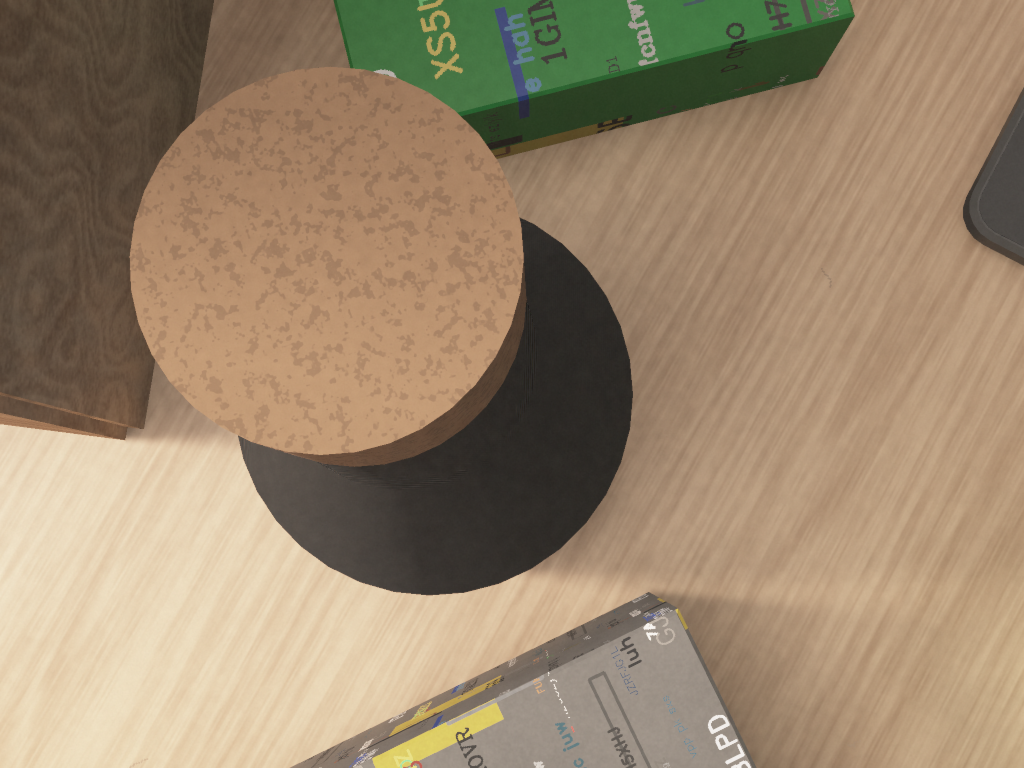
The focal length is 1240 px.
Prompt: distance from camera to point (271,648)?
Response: I'd estimate 0.319 m.

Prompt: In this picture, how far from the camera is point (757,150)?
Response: The depth is 0.331 m.

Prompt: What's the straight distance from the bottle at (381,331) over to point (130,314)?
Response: My estimate is 0.229 m.

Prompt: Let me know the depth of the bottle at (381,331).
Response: Approximately 0.094 m.

